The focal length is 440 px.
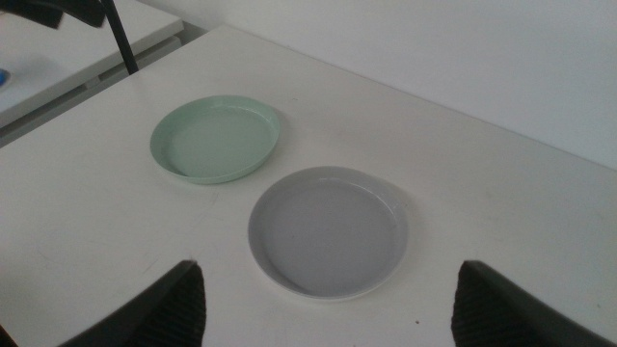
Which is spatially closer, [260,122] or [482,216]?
[482,216]

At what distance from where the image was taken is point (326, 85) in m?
0.718

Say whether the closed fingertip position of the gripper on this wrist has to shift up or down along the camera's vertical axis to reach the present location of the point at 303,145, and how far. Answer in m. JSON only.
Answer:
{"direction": "up", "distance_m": 0.072}

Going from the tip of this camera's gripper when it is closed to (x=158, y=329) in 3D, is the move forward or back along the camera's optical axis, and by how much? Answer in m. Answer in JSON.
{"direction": "back", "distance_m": 0.032}

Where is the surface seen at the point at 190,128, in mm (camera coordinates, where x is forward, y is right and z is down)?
(668, -181, -68)

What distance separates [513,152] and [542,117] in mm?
68

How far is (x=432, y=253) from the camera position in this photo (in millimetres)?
496

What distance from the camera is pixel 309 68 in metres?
0.752

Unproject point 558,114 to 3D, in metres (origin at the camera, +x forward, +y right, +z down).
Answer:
(0.581, 0.331, -0.078)

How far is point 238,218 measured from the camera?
54.8cm

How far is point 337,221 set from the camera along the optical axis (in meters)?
0.527

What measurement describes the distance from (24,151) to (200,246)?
35.5cm

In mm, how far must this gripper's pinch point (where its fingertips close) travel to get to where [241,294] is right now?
380

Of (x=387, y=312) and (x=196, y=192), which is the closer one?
(x=387, y=312)

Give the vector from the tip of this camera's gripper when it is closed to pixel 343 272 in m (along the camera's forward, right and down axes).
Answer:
(0.362, 0.032, 0.078)

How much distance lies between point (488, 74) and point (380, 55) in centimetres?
17.7

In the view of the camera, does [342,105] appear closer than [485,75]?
No

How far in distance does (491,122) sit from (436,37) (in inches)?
5.83

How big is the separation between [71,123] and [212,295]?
41.5cm

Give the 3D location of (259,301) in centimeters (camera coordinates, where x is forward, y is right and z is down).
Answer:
(46.9, -5.3, 13.7)

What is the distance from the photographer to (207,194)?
1.900 ft

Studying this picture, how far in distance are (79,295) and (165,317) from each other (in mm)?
472

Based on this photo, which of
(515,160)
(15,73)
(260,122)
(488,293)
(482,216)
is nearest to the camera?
(488,293)

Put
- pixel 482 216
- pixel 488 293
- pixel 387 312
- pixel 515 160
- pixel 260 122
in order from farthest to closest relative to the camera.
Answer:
pixel 260 122 → pixel 515 160 → pixel 482 216 → pixel 387 312 → pixel 488 293

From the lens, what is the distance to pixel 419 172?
574mm

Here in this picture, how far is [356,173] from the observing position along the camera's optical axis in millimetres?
560

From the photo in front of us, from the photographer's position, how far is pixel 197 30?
3.321ft
